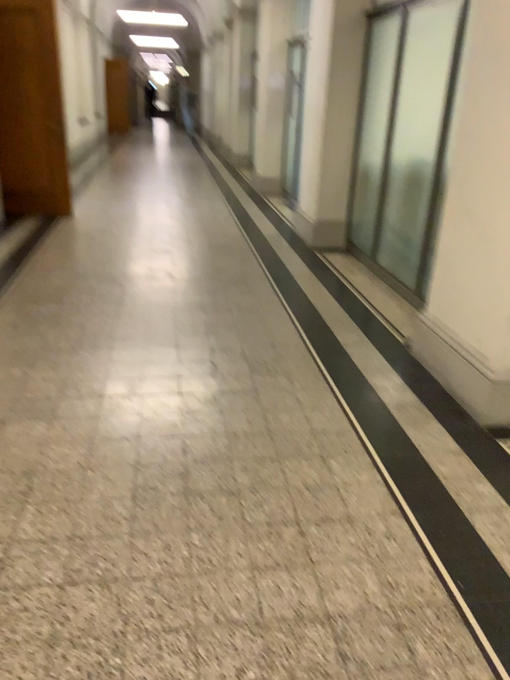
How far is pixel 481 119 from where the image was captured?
2.75 meters

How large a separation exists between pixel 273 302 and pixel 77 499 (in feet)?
7.99

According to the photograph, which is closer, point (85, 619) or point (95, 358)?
point (85, 619)

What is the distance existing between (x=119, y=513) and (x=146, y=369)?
1.19 meters

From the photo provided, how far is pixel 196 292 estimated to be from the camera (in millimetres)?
4414

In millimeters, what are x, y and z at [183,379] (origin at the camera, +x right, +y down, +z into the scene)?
(-396, 227, 3080)

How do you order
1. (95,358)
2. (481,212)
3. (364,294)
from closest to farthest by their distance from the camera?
1. (481,212)
2. (95,358)
3. (364,294)

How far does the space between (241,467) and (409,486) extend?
691mm

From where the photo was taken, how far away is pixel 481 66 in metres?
2.73

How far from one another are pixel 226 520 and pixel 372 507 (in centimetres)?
57

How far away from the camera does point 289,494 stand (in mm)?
2236

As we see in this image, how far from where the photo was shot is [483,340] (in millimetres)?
2691

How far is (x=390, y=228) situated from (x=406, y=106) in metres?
0.95

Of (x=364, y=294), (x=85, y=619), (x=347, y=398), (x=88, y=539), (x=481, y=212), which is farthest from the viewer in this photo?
(x=364, y=294)

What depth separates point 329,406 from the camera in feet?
9.45

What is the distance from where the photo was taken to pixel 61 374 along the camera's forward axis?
3.08 metres

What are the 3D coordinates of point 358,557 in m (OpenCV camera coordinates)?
(0.35, 0.75, 1.94)

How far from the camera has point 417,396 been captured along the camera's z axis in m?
3.03

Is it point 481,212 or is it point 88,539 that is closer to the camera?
point 88,539

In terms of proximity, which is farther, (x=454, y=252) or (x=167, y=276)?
(x=167, y=276)

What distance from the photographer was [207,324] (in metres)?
3.83

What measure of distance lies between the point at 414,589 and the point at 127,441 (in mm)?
1336

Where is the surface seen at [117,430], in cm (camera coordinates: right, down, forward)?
(-64, 42, 260)
